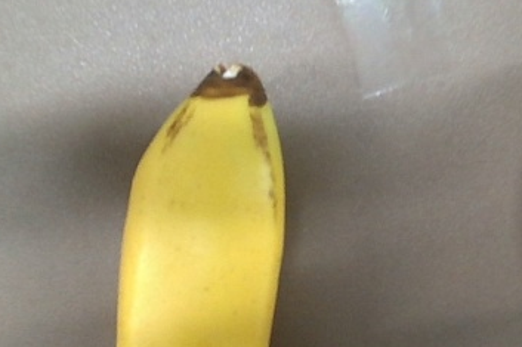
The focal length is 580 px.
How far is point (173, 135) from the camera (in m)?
0.121
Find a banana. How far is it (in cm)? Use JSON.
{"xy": [203, 236], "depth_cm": 12.2}
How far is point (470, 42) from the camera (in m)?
0.142
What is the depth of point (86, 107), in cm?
14.2
